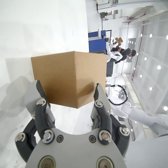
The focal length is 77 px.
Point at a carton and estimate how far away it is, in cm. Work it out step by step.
Location: (66, 76)
Edges: (68, 52), (76, 108)
Apparent size = sqrt((76 - 68)**2 + (108 - 52)**2) = 57 px
True size ~ 7.9 cm
Distance = focal length * true size / apparent size = 77 * 7.9 / 57 = 10.7 cm
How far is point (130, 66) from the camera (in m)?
6.037
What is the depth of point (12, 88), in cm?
10.0
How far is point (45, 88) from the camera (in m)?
0.126
